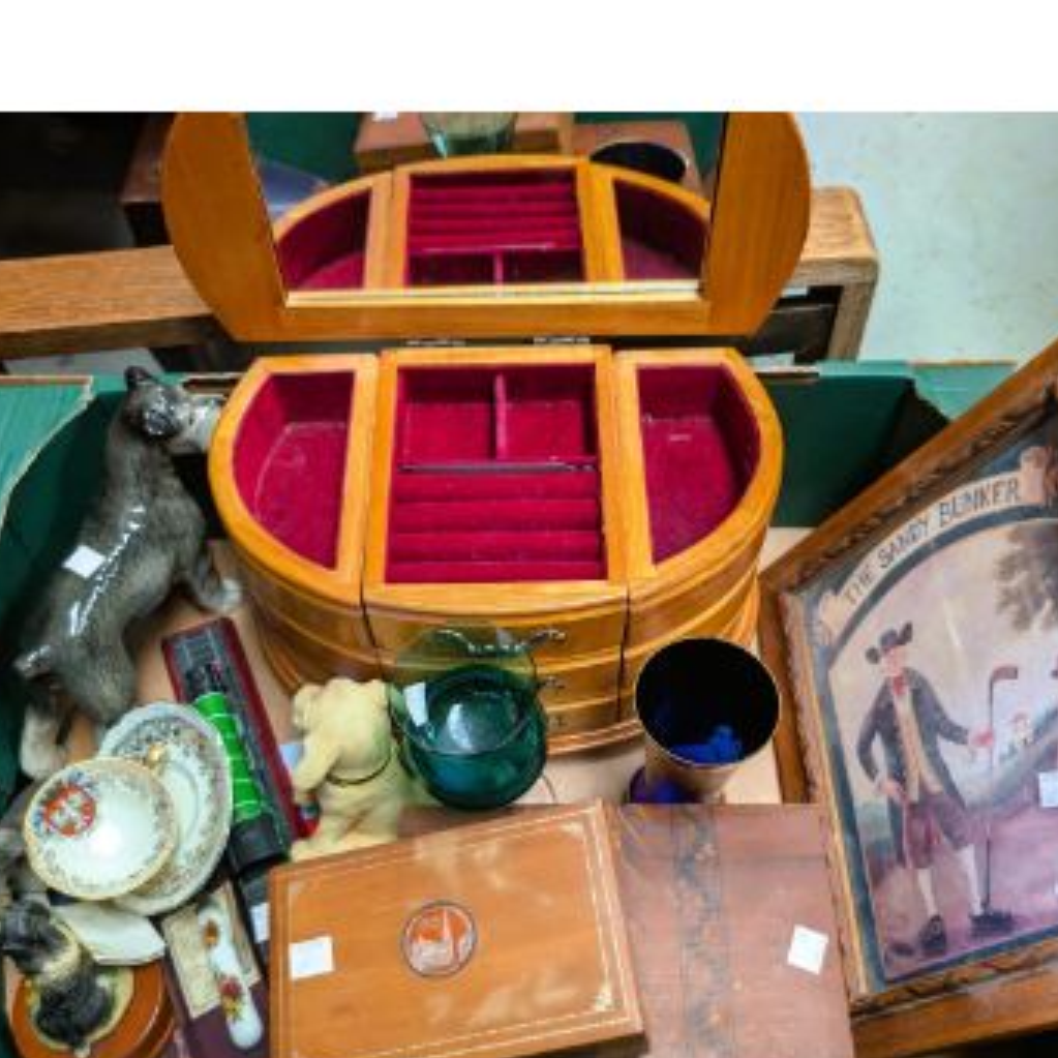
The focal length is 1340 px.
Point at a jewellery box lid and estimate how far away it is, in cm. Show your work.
Position in the image: (473, 305)
Edge pixels: (175, 249), (802, 243)
Size in pixels = √((802 - 175)² + (249 - 243)²) = 627 px
True size ≈ 32.2 cm
Distance = focal length · true size / size in pixels = 1340 · 32.2 / 627 = 68.8 cm
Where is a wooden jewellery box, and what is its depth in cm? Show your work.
Position in the image: (494, 426)
Edge pixels: (246, 376), (780, 445)
Size in pixels = √((780 - 246)² + (445 - 376)²) = 538 px
True size ≈ 28.0 cm
Distance = focal length · true size / size in pixels = 1340 · 28.0 / 538 = 69.7 cm
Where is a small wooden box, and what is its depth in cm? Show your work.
Position in the image: (454, 950)
Edge pixels: (271, 981), (622, 919)
Size in pixels = √((622 - 271)² + (981 - 919)²) = 356 px
True size ≈ 15.1 cm
Distance = focal length · true size / size in pixels = 1340 · 15.1 / 356 = 56.8 cm
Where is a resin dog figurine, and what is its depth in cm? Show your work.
Position in the image: (119, 569)
Edge pixels: (38, 777), (187, 395)
Size in pixels = √((187 - 38)² + (777 - 395)²) = 410 px
True size ≈ 21.6 cm
Distance = focal length · true size / size in pixels = 1340 · 21.6 / 410 = 70.6 cm
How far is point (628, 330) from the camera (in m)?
0.713
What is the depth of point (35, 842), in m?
0.653
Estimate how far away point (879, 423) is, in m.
0.758
